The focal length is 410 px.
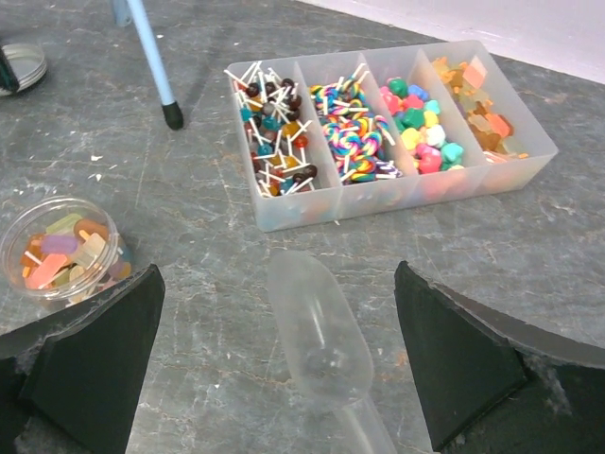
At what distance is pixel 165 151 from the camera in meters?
0.418

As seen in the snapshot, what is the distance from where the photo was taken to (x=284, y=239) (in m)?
0.380

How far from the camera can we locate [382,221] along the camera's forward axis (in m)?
0.401

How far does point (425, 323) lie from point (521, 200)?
370 millimetres

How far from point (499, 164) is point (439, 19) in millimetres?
292

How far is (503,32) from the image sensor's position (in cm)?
55.4

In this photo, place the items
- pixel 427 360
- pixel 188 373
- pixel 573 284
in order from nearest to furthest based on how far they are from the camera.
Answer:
pixel 427 360 → pixel 188 373 → pixel 573 284

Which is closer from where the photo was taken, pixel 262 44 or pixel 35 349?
pixel 35 349

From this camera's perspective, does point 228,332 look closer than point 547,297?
Yes

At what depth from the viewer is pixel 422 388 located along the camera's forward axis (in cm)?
12.2

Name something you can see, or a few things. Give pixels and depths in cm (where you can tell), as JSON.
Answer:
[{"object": "clear plastic scoop", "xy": [319, 331]}, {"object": "clear four-compartment tray", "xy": [376, 199]}, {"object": "candies", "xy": [418, 124], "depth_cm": 41.2}, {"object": "round clear tub", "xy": [6, 248]}]

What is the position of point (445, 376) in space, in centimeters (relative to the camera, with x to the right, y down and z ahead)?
(3.6, 3.8, 10.5)

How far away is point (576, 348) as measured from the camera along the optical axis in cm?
8.0

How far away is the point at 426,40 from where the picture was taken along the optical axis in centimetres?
55.4

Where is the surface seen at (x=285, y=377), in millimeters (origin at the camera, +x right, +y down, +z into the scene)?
(-14, 118, 319)

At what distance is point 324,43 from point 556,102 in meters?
0.295

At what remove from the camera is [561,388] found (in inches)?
2.48

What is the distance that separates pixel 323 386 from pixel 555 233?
279 mm
